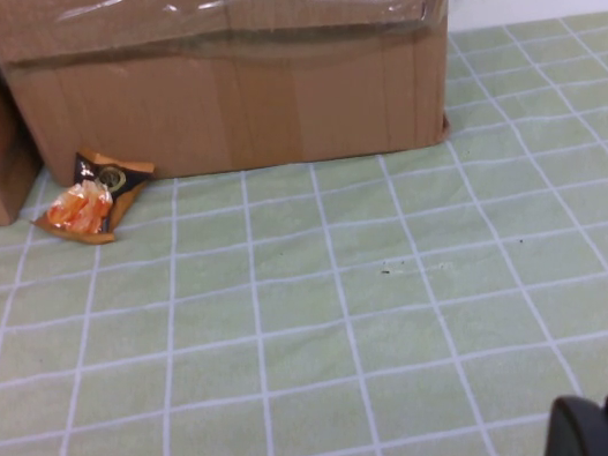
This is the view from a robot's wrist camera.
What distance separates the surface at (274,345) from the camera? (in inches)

around 14.7in

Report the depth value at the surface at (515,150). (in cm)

around 48.7cm

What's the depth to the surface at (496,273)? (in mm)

around 395mm

